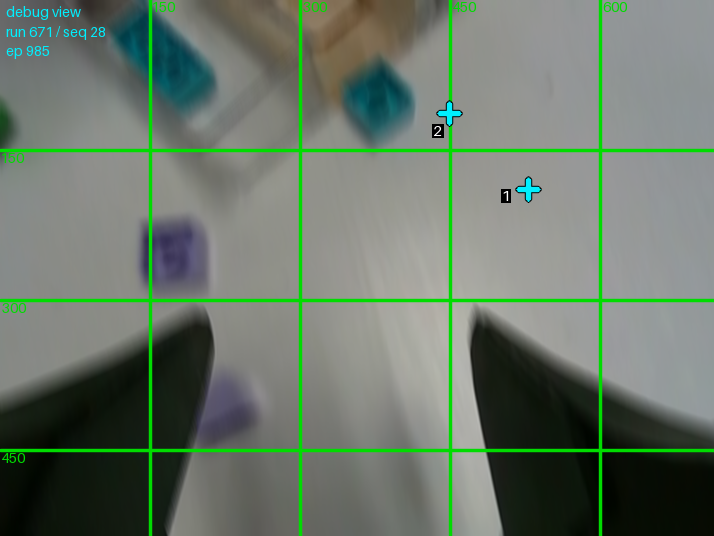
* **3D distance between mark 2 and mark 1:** 2.7 in.
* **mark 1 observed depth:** 12.5 in.
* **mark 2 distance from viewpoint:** 13.2 in.
